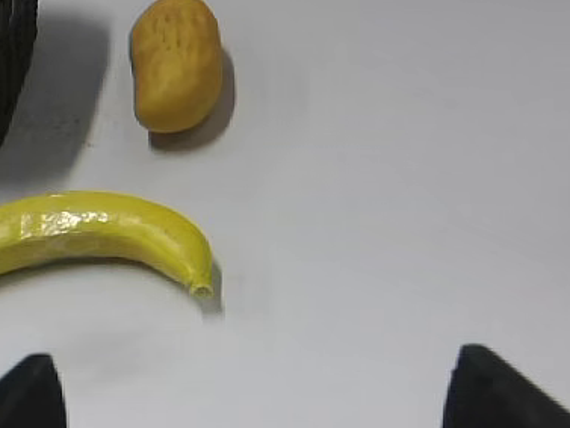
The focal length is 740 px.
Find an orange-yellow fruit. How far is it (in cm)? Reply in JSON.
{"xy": [177, 62], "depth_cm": 47.8}
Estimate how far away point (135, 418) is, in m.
0.379
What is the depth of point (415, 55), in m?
0.551
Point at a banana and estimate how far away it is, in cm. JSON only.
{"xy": [44, 242], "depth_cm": 41.3}
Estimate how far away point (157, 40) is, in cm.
49.6
